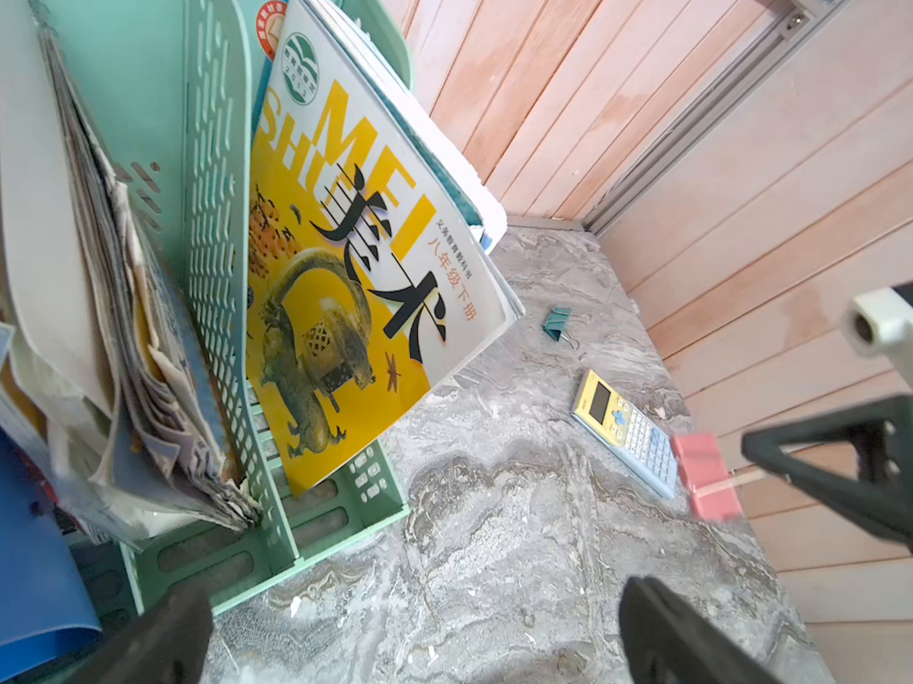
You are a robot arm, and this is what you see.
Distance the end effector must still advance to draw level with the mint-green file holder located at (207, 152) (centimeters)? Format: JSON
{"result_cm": 20.7}
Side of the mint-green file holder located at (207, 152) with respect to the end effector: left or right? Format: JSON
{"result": "left"}
